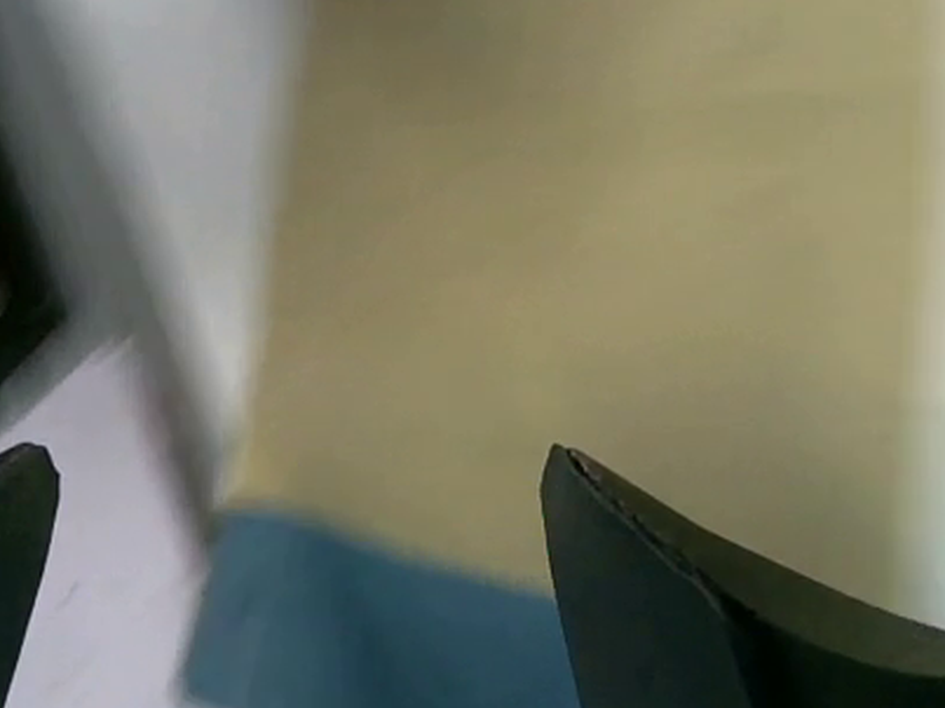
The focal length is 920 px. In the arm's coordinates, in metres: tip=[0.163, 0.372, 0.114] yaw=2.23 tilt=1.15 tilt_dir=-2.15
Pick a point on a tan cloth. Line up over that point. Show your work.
Tan cloth: at (608, 179)
Spot straight below the gripper: (543, 486)
Gap right in the picture ≈ 0.021 m
Gap up in the picture ≈ 0.075 m
Picture right, in the arm's axes = (cos(yaw), sin(yaw)) = (cos(2.23), sin(2.23)) = (-0.612, 0.790)
Picture up, in the arm's axes = (-sin(yaw), cos(yaw)) = (-0.790, -0.612)
Move = gap right * picture right + gap up * picture up = 0.021 * (-0.612, 0.790) + 0.075 * (-0.790, -0.612) = (-0.072, -0.029) m
Target = tip + move = (0.163, 0.372) + (-0.072, -0.029) = (0.091, 0.343) m
Distance to move = sqrt((-0.072)^2 + (-0.029)^2) = 0.078 m
Lined up before the move (within 0.02 m)? 0.078 >= 0.02, so no
